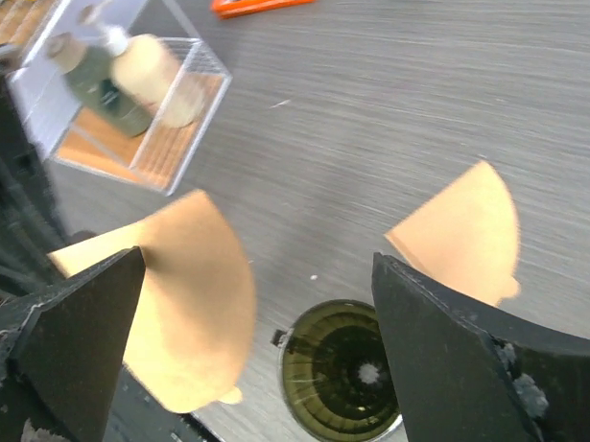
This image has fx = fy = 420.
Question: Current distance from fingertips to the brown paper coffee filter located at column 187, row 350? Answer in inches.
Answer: 2.6 inches

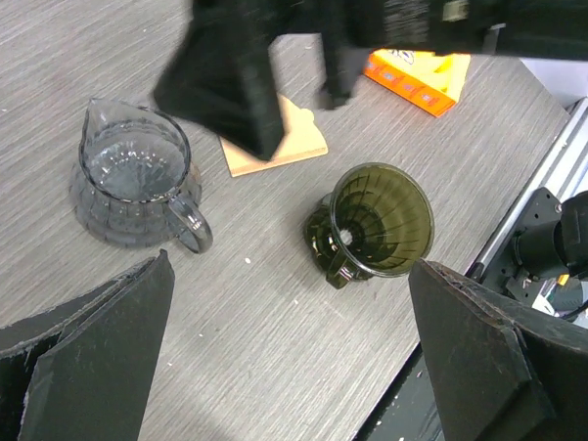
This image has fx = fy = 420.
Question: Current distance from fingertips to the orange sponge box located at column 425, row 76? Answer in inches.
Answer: 16.6 inches

